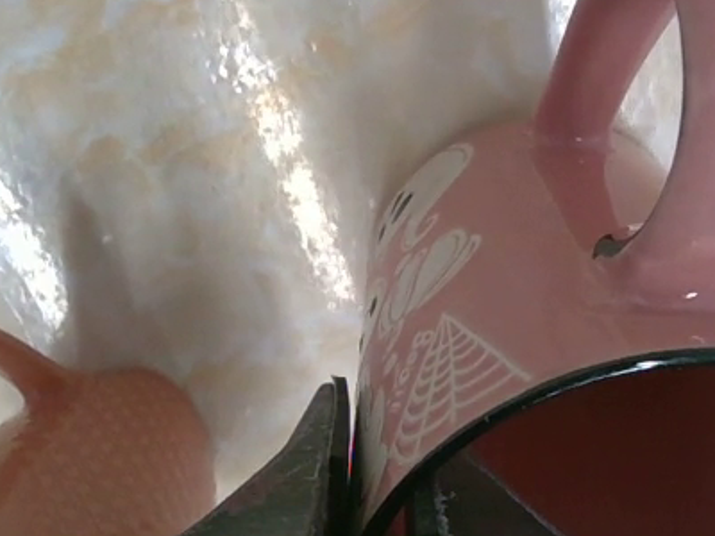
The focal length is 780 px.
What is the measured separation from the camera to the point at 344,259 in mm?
211

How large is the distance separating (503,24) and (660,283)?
0.109 m

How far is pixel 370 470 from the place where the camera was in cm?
10.1

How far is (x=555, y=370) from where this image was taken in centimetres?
8.6

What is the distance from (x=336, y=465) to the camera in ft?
0.331

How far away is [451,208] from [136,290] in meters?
0.109

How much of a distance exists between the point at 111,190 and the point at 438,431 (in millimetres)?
141

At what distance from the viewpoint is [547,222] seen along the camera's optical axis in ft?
0.391

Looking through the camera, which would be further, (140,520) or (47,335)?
(47,335)

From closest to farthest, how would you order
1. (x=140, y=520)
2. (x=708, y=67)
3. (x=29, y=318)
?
(x=708, y=67), (x=140, y=520), (x=29, y=318)

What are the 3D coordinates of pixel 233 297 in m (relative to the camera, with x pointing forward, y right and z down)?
(0.218, -0.034, 0.008)

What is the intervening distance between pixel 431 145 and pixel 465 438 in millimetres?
120

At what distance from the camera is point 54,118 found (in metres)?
0.198

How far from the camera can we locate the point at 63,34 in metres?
0.189

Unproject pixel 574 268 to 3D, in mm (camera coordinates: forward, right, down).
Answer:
(105, 30, 0)

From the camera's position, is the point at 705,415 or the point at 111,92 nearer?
the point at 705,415

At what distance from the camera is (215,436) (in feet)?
0.785

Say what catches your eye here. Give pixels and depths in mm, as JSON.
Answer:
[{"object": "dotted pink mug", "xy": [59, 452], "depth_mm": 179}, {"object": "wide loop handle", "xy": [703, 93], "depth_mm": 83}]
